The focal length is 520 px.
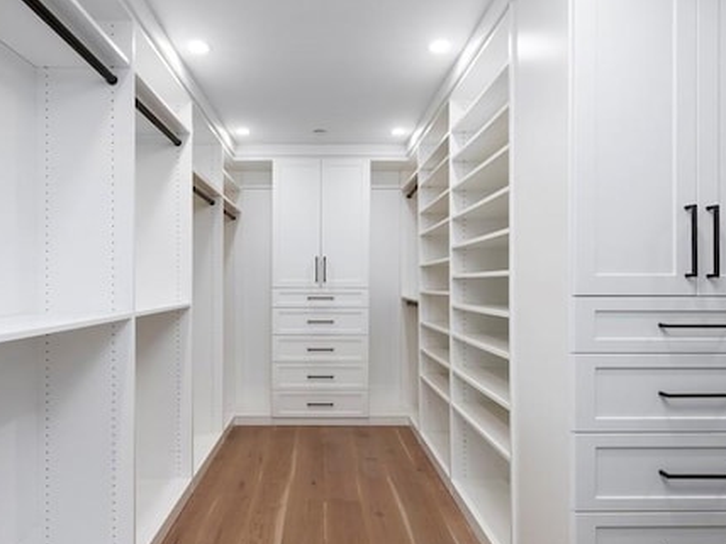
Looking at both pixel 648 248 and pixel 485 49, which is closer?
pixel 648 248

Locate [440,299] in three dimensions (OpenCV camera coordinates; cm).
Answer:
(57, 21, 389)

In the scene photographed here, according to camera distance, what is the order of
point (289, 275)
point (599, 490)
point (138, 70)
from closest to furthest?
1. point (599, 490)
2. point (138, 70)
3. point (289, 275)

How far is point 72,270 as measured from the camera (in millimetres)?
1973

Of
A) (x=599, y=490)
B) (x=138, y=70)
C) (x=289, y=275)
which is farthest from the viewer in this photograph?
(x=289, y=275)

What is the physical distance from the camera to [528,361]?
1861 millimetres

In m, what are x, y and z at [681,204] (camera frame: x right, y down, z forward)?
(0.90, -0.19, 1.53)

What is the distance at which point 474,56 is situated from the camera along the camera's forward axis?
258 cm

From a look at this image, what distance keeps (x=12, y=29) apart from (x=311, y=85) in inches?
66.3

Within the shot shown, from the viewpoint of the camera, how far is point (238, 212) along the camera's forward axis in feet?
14.9

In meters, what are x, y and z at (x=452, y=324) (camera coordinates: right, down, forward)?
(0.51, 0.31, 3.02)

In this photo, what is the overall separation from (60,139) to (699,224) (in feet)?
7.26

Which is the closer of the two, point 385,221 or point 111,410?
point 111,410

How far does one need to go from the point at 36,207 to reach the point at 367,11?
5.19 ft

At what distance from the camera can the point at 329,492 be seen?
2.96 m

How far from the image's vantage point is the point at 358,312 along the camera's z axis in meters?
4.37

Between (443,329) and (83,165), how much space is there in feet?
7.28

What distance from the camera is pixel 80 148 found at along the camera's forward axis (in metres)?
2.00

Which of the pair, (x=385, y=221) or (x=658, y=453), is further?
(x=385, y=221)

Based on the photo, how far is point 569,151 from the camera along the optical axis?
155 cm

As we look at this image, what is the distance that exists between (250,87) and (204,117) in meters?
0.43

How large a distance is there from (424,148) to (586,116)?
2.39 m

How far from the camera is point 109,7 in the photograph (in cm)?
202
